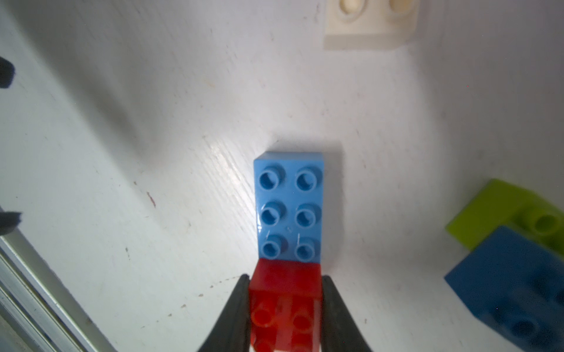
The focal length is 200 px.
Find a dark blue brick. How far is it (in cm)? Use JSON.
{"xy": [512, 283], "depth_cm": 6.7}
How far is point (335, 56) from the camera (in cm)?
7.7
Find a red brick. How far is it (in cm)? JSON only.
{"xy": [285, 292], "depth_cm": 7.7}
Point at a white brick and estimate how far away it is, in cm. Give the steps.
Position in the image: (369, 27)
Edges: (324, 25), (416, 25)
Size in the image = 416 - 324 = 92 px
Physical size ≈ 3.3 cm
Depth = focal length * physical size / size in the image = 200 * 3.3 / 92 = 7.2 cm
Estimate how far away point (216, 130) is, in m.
0.092
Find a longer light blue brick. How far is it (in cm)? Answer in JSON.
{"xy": [290, 207], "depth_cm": 8.3}
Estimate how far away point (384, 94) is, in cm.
7.9
